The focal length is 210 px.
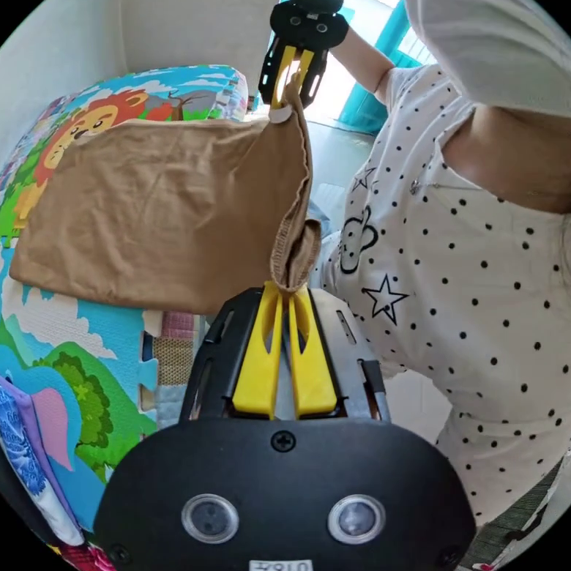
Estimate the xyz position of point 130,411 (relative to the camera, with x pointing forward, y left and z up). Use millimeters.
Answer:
(255, 265, -217)

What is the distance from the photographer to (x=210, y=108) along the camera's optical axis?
434 mm

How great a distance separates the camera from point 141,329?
0.987ft

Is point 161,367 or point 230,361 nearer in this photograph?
point 230,361

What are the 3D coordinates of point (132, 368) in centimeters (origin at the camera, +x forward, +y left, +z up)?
(28.0, 26.1, -14.4)

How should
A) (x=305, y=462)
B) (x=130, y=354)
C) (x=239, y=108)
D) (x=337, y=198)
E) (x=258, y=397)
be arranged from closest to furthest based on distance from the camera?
(x=305, y=462) → (x=258, y=397) → (x=130, y=354) → (x=239, y=108) → (x=337, y=198)

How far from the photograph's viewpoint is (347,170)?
5.236 feet

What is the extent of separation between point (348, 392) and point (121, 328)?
0.38m

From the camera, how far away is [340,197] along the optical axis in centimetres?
150.2

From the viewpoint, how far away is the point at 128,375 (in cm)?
27.2

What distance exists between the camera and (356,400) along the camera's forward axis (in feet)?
0.20

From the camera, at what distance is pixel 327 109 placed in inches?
65.69

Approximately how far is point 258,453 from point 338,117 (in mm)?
2574

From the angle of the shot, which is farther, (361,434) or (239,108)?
(239,108)

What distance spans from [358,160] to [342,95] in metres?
0.76

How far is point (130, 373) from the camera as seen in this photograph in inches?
10.82

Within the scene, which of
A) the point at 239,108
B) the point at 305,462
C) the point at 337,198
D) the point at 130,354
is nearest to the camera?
the point at 305,462

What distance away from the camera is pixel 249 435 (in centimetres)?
4.8

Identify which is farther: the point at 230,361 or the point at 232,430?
the point at 230,361

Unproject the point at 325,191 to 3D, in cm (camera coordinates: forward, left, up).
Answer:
(149.8, -31.3, 73.8)
